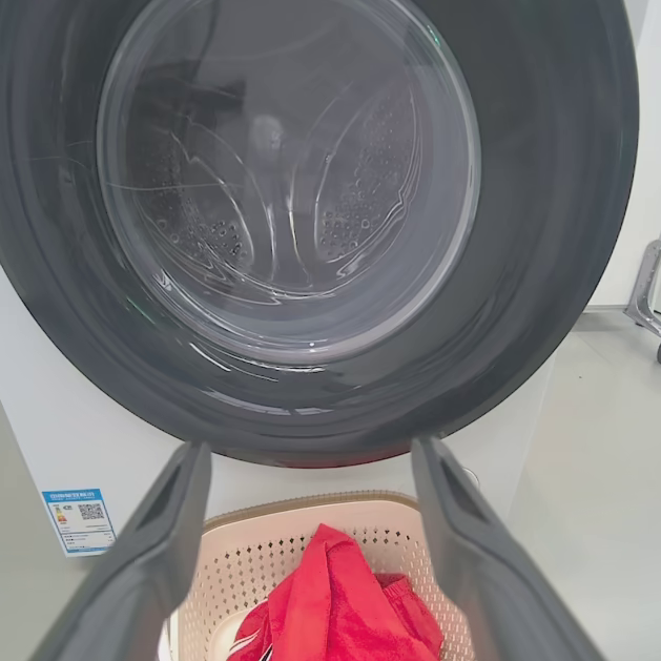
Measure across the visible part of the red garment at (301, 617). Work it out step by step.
True size ≈ 18.0 cm
Opposite edges: (239, 629), (417, 597)
Size in the image = √((417 − 239)² + (629 − 597)²) = 181 px
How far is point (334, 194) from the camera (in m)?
0.468
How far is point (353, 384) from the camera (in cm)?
47.6
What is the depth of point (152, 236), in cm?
46.6
